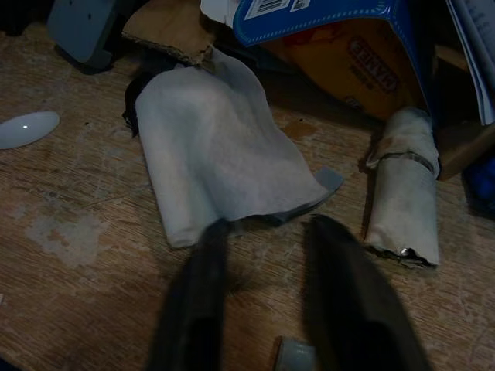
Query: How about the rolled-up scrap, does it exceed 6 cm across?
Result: no
